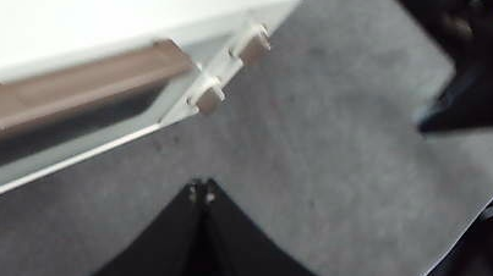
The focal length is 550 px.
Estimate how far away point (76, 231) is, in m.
0.449
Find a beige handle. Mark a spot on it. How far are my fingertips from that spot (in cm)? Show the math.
Where the fingertips would meet: at (205, 219), depth: about 12.3 cm
Beige handle: at (11, 109), depth: about 26.0 cm
Forward = object depth - fingertip depth = 26.0 - 12.3 = 13.7 cm
Right of the fingertips: about -9.0 cm
Down from the fingertips: about -1.9 cm
Straight-line distance = sqrt(forward^2 + right^2 + down^2) = sqrt(13.7^2 + (-9.0)^2 + (-1.9)^2) = 16.5 cm
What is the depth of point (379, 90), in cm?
78.8
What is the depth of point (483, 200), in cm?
75.2
